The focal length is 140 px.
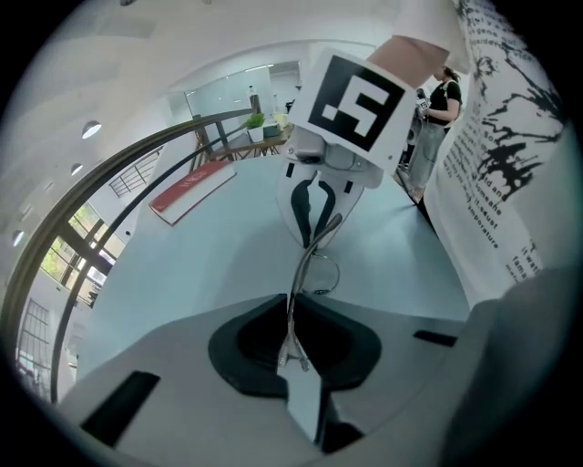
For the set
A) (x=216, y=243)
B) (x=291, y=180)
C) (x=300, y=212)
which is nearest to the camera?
(x=291, y=180)

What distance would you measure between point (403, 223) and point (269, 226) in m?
0.249

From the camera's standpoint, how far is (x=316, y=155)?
0.099 m

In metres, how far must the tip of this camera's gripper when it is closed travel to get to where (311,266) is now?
0.078

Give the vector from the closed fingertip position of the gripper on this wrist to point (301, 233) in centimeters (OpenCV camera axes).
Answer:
(0.7, -4.8, 6.2)

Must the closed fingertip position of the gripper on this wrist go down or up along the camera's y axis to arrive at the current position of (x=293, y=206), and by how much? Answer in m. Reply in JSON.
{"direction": "up", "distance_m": 0.080}

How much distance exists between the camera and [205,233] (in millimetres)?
261

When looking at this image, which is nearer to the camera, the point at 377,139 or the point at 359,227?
the point at 377,139

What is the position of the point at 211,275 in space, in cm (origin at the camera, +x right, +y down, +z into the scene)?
(-12.4, 7.3, 19.5)

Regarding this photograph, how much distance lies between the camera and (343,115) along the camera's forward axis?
0.243 feet

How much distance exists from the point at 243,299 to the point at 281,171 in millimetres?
166

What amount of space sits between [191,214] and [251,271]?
0.854 feet

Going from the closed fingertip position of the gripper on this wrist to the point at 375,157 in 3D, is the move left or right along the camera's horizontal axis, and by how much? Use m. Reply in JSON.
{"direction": "right", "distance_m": 0.054}

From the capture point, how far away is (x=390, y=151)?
0.250 feet

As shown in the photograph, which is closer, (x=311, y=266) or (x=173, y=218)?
(x=311, y=266)

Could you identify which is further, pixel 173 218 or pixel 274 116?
pixel 274 116

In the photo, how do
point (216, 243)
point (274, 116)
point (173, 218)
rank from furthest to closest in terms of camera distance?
point (274, 116), point (173, 218), point (216, 243)

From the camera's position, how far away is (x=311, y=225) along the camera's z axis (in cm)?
23.8

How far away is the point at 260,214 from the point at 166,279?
22.4cm

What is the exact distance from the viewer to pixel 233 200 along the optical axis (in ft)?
1.084

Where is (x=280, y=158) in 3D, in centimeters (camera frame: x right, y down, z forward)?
(-3.7, -27.6, 49.6)

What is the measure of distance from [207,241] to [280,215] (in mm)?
153

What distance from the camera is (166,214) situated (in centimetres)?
27.8

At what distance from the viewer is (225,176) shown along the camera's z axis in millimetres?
409

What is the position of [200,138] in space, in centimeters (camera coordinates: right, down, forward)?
(-219.9, -225.7, 267.1)

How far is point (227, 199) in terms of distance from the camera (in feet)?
1.110

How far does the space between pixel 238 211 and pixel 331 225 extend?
222 millimetres
